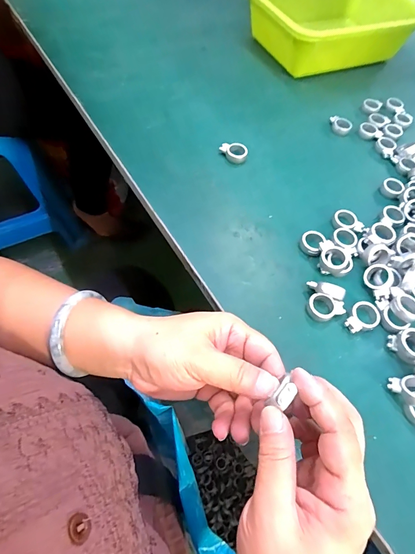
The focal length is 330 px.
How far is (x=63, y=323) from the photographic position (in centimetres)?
25.2

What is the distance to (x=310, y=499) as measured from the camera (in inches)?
6.91

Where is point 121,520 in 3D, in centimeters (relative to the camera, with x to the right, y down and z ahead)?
(-4.9, 13.9, 19.8)

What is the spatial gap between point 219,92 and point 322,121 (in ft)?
0.514

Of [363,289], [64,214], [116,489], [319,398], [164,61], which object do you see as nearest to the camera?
[319,398]

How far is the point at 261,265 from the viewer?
327mm

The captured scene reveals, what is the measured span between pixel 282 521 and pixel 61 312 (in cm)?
19.6

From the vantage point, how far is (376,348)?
11.28 inches

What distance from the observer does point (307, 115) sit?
453 millimetres

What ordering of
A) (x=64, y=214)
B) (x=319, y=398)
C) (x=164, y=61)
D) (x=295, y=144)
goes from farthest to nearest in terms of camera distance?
1. (x=64, y=214)
2. (x=164, y=61)
3. (x=295, y=144)
4. (x=319, y=398)

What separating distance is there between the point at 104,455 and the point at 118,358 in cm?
5.9

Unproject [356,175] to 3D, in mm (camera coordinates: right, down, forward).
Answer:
(190, -129, 399)

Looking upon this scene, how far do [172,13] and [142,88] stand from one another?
0.786 feet

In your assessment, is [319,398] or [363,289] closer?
[319,398]

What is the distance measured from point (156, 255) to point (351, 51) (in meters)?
0.888

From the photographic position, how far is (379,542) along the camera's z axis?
0.226 metres

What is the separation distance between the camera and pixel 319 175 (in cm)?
39.4

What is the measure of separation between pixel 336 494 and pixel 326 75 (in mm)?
568

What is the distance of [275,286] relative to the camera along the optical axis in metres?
0.315

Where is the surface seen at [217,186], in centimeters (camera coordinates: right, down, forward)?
(1.3, -10.4, 36.8)

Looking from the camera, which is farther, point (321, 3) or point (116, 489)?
point (321, 3)

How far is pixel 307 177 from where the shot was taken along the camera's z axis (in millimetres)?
389

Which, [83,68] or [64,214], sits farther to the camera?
[64,214]
